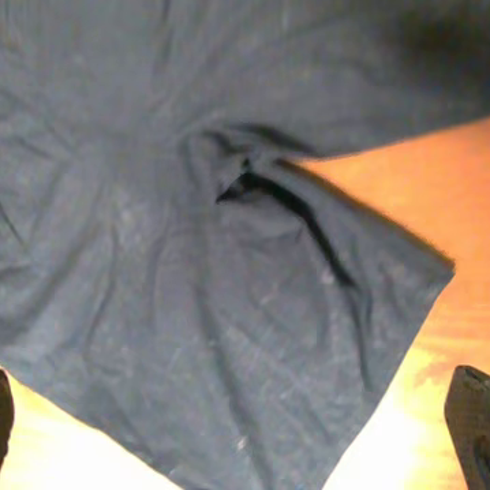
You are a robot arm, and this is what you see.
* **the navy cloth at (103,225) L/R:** left
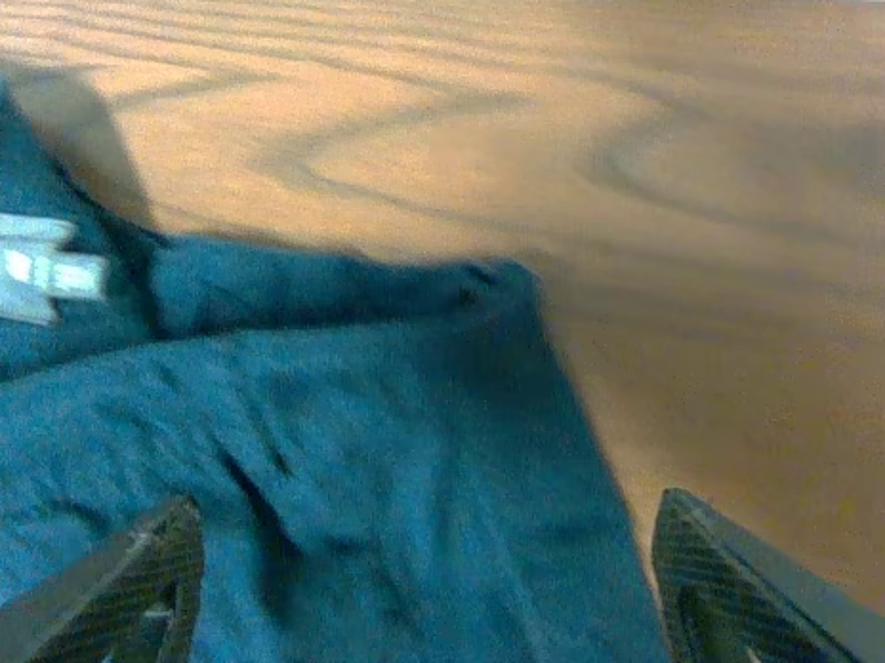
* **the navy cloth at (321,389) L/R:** left
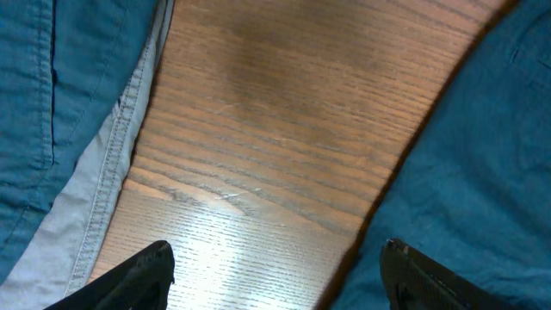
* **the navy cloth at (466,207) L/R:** right
